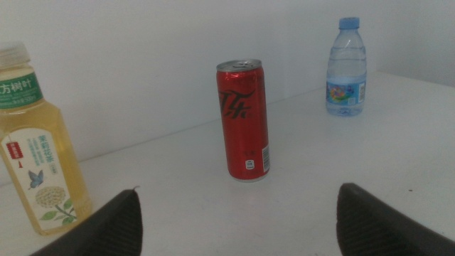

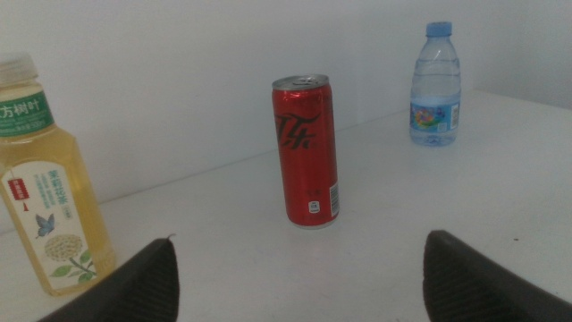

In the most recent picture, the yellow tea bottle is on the left.
